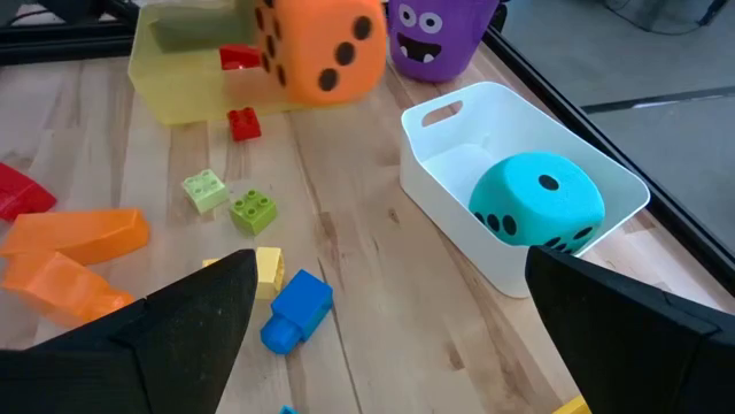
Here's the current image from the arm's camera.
In a 180-degree rotated copy of this photo, is the gripper to the left of the teal die located at x=536, y=202? Format: JSON
Answer:
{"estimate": "no"}
To close the horizontal gap between the teal die located at x=536, y=202 and the gripper by moving only the teal die located at x=536, y=202, should it be shifted left or right? Format: JSON
Answer:
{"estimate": "left"}
For someone facing the lens head-on, which arm, right or left, could reach the white tray located at x=498, y=128 without crossing their body? Format: JSON
Answer:
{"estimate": "left"}
